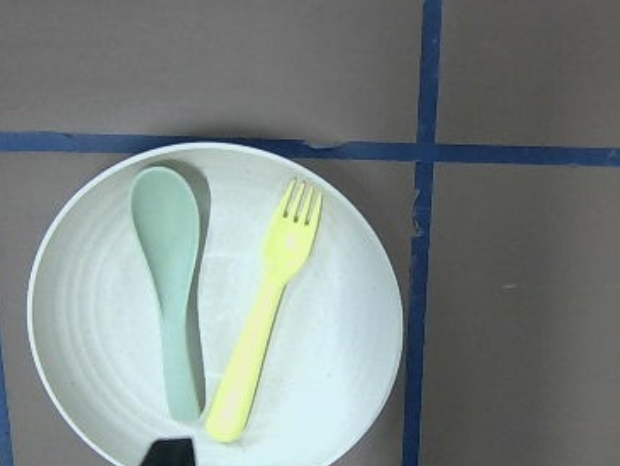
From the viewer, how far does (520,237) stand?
1.410ft

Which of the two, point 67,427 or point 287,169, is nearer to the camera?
point 287,169

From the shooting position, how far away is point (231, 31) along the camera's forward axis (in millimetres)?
416

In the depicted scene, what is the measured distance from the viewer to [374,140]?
1.390 feet

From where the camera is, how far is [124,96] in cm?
42.7

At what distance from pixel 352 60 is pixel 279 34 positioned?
3.9 centimetres

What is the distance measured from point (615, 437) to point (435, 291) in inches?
5.56

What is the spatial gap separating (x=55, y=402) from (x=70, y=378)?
2.1 cm

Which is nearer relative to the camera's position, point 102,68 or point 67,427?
point 102,68

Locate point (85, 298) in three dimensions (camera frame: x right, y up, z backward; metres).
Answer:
(-0.125, -0.037, -0.456)

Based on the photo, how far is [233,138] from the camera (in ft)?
1.41

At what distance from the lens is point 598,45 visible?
1.324ft

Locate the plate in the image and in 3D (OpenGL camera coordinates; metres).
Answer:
(326,369), at (0.010, -0.079, -0.454)

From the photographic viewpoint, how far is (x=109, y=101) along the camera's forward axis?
16.88 inches

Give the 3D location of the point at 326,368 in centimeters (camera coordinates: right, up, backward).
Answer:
(1.0, -7.8, -45.4)

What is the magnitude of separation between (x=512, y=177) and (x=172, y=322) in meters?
0.20

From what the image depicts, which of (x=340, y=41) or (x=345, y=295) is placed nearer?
(x=340, y=41)

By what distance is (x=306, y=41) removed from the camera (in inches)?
16.31
